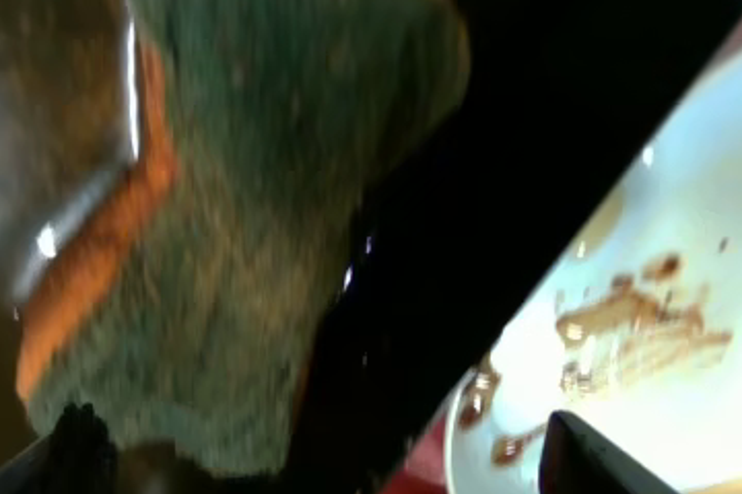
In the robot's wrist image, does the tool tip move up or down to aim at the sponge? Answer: up
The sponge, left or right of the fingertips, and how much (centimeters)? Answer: left: 0.2 cm
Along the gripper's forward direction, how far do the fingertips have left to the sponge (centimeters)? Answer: around 1.1 cm
